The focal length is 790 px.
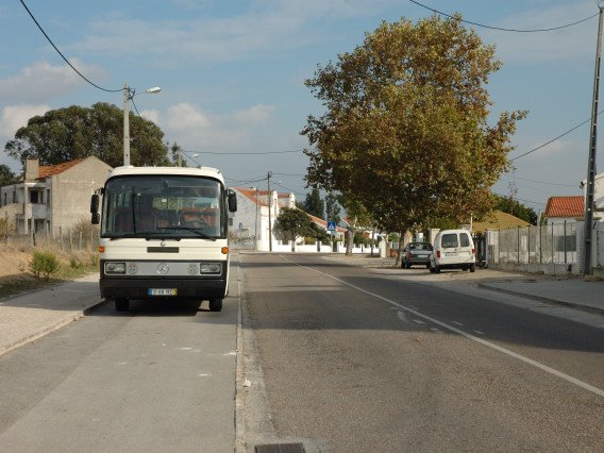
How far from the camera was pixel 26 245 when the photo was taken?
3024 centimetres

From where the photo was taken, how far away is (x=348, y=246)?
3047 inches

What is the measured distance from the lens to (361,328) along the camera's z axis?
1390 cm

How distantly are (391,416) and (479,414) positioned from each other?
0.80 metres

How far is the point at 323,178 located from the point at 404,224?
7243mm

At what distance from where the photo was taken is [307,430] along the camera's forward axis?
269 inches

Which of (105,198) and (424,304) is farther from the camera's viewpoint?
(424,304)

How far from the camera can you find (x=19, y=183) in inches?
2883

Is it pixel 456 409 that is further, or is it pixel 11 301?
pixel 11 301

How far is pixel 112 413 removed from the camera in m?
7.33

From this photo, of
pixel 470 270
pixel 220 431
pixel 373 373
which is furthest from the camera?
pixel 470 270

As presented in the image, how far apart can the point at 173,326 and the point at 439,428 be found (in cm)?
804

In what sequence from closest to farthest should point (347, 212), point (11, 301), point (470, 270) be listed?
1. point (11, 301)
2. point (470, 270)
3. point (347, 212)

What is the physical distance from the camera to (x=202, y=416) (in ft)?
23.8

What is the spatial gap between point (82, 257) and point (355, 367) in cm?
2677

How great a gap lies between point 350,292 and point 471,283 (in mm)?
8214

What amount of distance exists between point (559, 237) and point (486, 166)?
1435cm

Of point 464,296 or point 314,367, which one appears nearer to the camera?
point 314,367

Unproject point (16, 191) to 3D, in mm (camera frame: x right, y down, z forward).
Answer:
(-26606, -3220, 73921)

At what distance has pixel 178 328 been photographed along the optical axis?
13.9 metres

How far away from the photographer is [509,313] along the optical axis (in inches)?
683

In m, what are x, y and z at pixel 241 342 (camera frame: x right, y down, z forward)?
(-0.92, 1.78, 12.12)

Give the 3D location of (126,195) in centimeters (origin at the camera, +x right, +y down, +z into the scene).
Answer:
(-347, -62, 1565)
